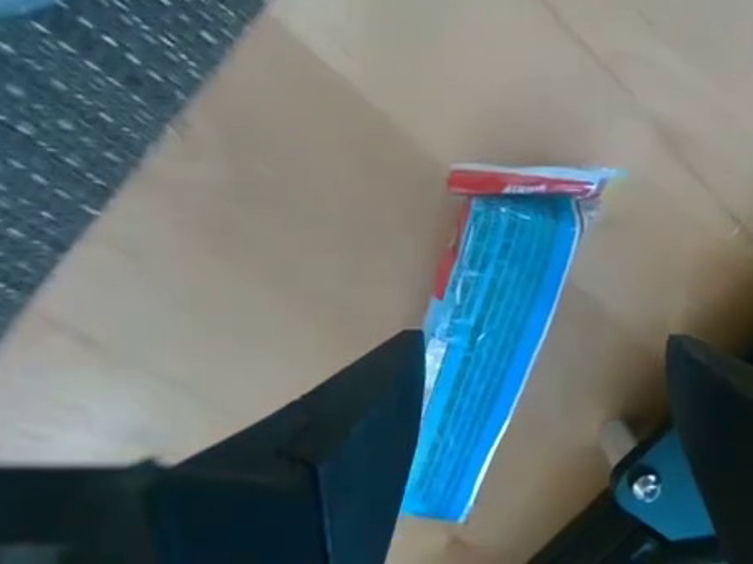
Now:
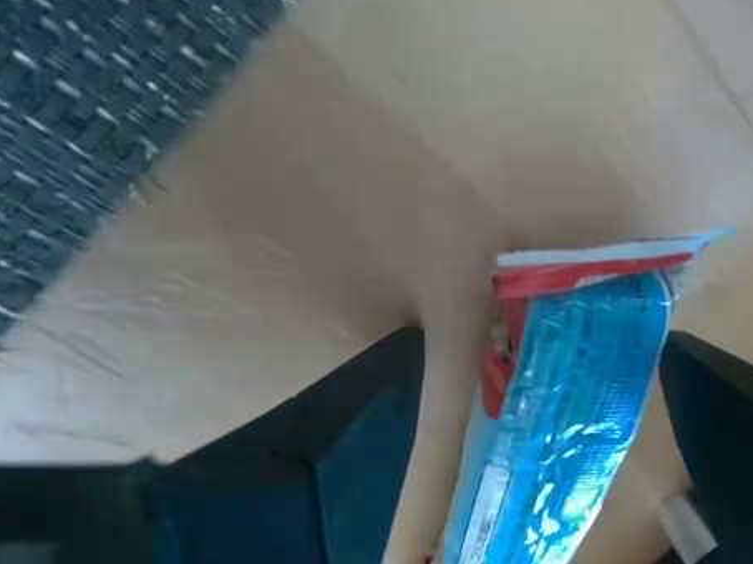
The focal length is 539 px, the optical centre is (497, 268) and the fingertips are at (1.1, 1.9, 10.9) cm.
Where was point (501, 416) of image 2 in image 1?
[445, 295]
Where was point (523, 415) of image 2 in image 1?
[460, 295]
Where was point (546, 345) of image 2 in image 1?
[479, 236]
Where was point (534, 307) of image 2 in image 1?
[474, 205]
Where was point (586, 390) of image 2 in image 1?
[508, 279]
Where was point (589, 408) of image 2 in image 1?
[511, 295]
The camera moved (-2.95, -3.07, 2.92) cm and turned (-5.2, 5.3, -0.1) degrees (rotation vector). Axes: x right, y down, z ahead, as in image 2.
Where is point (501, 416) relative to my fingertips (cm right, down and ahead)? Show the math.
Match in image 1: (445, 295)
Lens distortion: small
With the camera's turn undone = (445, 295) rotated by (5.2, -5.3, 0.1) degrees = (394, 246)
Disparity in y = 246 - 416 = -170 px
Pixels from centre = 246 - 268 = -22 px
Depth = (focal length * move down - pixels from centre * move ahead) / disparity = (539 * (-3.07) - (-22) * 2.92) / (-170) = (-1654.73 - (-64.24)) / (-170) = -1590.49 / (-170) = 9.4 cm
Right of the camera = (x - centre x) * depth / focal length = (501 - 497) * 9.4 / 539 = 0.1 cm
Down from the camera = (y - centre y) * depth / focal length = (416 - 268) * 9.4 / 539 = 2.6 cm
Offset = (right, down, depth) - fingertips = (0.1, 2.6, 9.4) - (1.1, 1.9, 10.9) = (-1.0, 0.7, -1.5) cm
Is that point where the fingertips would close? yes
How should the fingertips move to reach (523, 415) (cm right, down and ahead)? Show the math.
Match in image 1: (460, 295)
Lens distortion: small
With the camera's turn undone = (460, 295) rotated by (5.2, -5.3, 0.1) degrees = (409, 246)
Disparity in y = 246 - 415 = -169 px
Pixels from centre = 246 - 268 = -22 px
Depth = (focal length * move down - pixels from centre * move ahead) / disparity = (539 * (-3.07) - (-22) * 2.92) / (-169) = (-1654.73 - (-64.24)) / (-169) = -1590.49 / (-169) = 9.4 cm
Right of the camera = (x - centre x) * depth / focal length = (523 - 497) * 9.4 / 539 = 0.5 cm
Down from the camera = (y - centre y) * depth / focal length = (415 - 268) * 9.4 / 539 = 2.6 cm
Offset = (right, down, depth) - fingertips = (0.5, 2.6, 9.4) - (1.1, 1.9, 10.9) = (-0.6, 0.7, -1.5) cm
Is that point where the fingertips would close? yes
